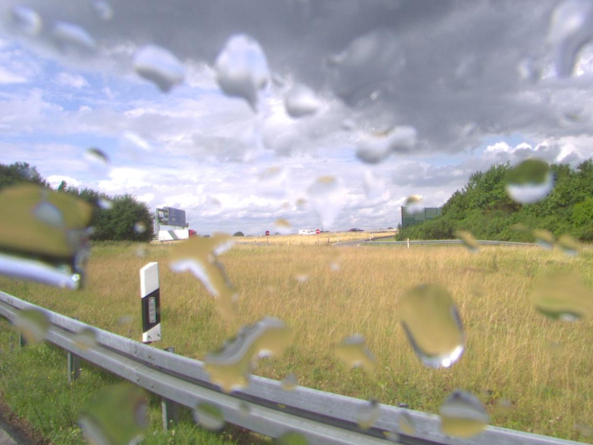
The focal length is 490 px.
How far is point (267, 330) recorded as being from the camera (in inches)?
321

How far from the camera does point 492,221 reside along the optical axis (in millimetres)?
59009

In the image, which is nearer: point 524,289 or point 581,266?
point 524,289

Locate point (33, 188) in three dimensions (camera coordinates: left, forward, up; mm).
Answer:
(30889, 60518, 3830)

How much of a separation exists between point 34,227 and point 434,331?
2519 inches

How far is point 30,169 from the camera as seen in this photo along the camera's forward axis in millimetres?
68697

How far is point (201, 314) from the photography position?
372 inches

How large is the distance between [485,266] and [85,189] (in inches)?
2581

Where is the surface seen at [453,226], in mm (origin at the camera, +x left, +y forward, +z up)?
(-24895, 75507, -690)

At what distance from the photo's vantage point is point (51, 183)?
3207 inches

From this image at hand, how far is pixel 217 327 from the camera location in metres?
8.35

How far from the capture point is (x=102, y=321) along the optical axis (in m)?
8.68

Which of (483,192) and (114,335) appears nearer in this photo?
(114,335)

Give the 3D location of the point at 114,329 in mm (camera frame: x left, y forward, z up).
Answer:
(2834, 7843, -1614)

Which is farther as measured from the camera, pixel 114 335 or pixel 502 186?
pixel 502 186

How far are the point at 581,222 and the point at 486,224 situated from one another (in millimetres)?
12238

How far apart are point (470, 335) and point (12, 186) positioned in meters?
62.5

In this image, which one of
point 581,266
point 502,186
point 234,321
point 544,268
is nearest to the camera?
point 234,321

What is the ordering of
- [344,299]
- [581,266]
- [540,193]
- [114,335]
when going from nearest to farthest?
[114,335]
[344,299]
[581,266]
[540,193]

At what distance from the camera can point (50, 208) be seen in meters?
66.0

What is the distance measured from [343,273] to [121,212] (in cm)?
6012

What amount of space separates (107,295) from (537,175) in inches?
2670

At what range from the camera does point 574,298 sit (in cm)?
1531
